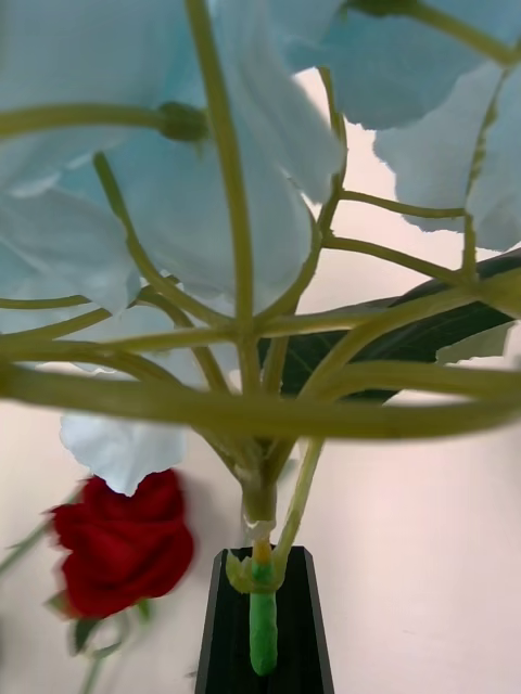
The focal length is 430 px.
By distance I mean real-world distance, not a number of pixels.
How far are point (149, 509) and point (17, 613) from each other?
0.731ft

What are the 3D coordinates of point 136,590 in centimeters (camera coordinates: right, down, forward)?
(-6.8, 14.0, 24.3)

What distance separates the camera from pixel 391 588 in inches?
9.41

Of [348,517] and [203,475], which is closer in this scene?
[348,517]

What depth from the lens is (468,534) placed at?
22.4cm

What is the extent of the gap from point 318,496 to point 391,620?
0.08 metres

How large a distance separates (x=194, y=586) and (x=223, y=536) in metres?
0.04

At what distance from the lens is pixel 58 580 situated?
34.5 centimetres

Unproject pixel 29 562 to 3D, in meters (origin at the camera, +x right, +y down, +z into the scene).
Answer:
(-0.192, 0.183, 0.360)

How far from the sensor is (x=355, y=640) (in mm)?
246

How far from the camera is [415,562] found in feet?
0.77

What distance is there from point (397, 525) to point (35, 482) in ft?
0.96

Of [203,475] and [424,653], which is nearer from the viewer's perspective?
[424,653]

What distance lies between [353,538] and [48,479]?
0.25 metres

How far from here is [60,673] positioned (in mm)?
342

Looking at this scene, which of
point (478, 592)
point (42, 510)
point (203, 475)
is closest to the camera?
point (478, 592)

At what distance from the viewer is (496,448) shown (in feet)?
0.72

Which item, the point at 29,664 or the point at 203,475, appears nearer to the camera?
the point at 203,475

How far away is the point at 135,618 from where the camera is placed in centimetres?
31.2

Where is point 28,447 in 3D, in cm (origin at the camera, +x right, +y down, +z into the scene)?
(-19.5, 8.5, 36.5)

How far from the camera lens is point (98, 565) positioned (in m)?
0.24

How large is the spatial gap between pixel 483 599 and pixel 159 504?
7.31 inches

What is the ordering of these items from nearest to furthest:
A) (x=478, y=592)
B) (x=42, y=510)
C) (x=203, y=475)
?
1. (x=478, y=592)
2. (x=203, y=475)
3. (x=42, y=510)
